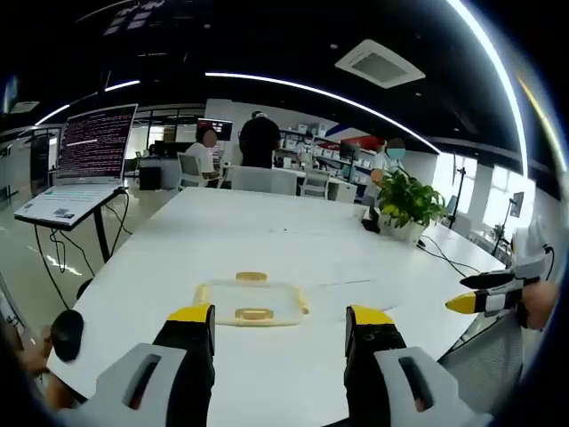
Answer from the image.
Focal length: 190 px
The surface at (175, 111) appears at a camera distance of 4.47 m.
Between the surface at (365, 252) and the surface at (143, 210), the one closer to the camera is the surface at (365, 252).
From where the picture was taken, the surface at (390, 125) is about 4.82 m away.
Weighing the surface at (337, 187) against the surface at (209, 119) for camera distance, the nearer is the surface at (209, 119).
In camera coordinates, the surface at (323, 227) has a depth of 0.77 m.
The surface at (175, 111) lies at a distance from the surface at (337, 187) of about 5.29 m.
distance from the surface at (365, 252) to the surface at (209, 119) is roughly 3.27 m
